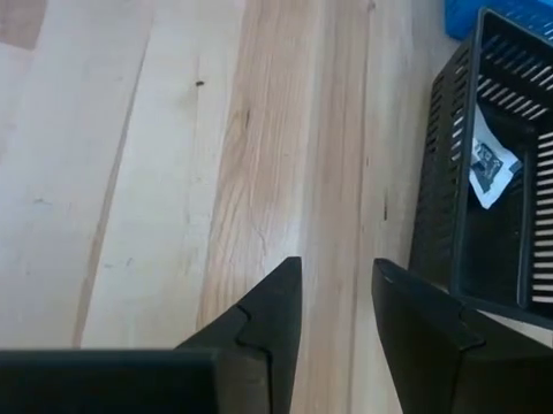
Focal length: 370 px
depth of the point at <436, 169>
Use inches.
about 7.6 inches
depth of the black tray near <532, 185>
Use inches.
about 9.2 inches
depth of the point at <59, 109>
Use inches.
about 6.6 inches
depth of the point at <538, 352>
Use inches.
about 2.1 inches
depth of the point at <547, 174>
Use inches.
about 9.0 inches
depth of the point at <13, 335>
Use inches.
about 5.8 inches
